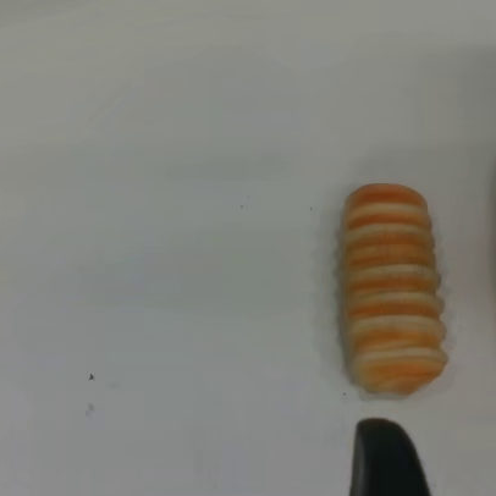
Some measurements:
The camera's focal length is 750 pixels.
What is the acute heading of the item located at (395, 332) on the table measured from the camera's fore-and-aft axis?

2 degrees.

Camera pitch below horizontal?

63 degrees.

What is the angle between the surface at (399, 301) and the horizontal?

5 degrees.

